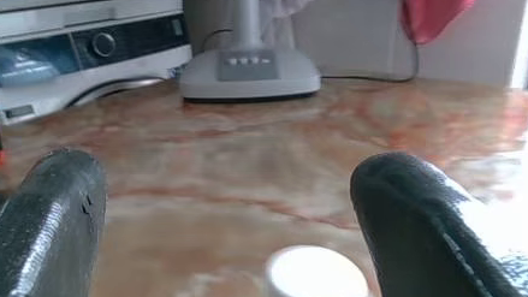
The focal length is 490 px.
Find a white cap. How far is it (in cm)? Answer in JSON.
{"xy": [316, 287], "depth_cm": 14.7}
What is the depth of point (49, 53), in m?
0.898
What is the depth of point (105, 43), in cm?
96.7
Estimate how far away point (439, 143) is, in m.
0.568
